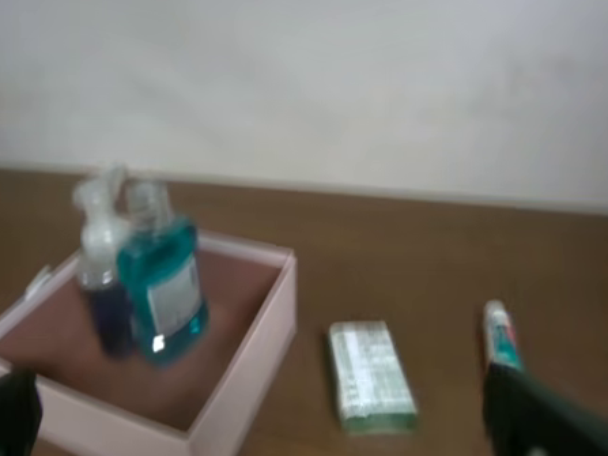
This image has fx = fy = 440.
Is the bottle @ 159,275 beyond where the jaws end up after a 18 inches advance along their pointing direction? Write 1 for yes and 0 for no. 0
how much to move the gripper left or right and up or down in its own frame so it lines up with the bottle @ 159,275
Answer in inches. left: 3.0 inches, down: 4.5 inches
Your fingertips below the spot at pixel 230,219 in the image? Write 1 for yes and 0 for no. 1
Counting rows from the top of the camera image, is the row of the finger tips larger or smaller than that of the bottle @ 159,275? larger
